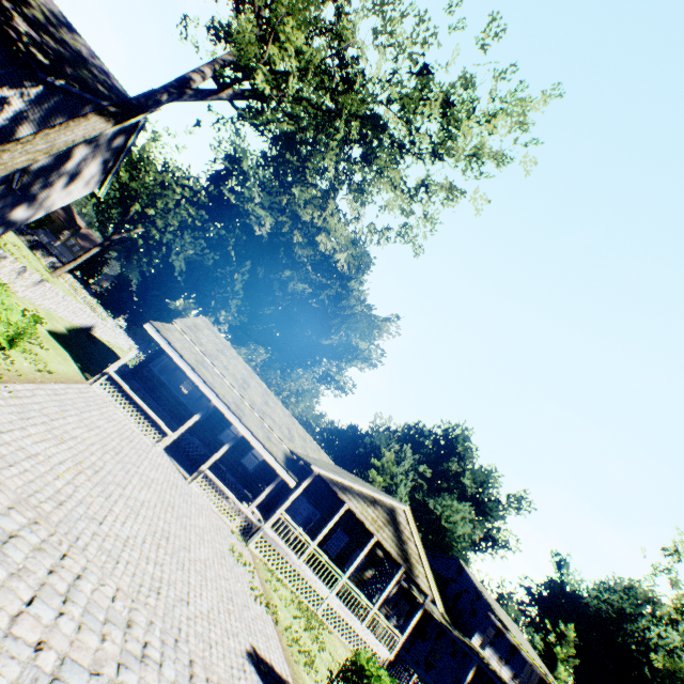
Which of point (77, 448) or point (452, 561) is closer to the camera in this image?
point (77, 448)

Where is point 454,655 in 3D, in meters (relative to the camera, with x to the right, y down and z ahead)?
(9.16, 25.49, 27.80)

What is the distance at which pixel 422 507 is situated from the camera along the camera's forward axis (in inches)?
2064

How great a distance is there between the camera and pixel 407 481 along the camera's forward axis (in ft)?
161

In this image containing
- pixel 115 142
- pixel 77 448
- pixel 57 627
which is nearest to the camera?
pixel 57 627

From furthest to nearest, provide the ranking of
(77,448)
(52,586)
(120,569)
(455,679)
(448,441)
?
(448,441) > (455,679) > (77,448) > (120,569) > (52,586)

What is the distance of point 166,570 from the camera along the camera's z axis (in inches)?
298

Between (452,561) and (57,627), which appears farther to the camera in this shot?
(452,561)

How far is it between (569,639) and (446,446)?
32172 millimetres

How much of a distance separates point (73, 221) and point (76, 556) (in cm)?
9815

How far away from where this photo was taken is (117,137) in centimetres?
2112

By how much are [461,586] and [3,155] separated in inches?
1662

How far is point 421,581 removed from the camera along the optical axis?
1905 centimetres

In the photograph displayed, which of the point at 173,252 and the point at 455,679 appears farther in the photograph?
the point at 173,252

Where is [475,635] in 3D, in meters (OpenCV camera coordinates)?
(11.19, 24.68, 28.77)

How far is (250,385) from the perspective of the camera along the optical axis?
23125 mm

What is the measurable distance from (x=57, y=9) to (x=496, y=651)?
5526 cm

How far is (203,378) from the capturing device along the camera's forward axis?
15711 mm

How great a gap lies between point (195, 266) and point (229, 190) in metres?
10.0

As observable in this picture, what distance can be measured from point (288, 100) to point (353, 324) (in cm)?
4178

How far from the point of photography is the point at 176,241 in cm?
3762

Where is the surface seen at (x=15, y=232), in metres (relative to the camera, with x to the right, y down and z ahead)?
(-37.44, -12.56, 39.22)

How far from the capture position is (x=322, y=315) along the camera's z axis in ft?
177
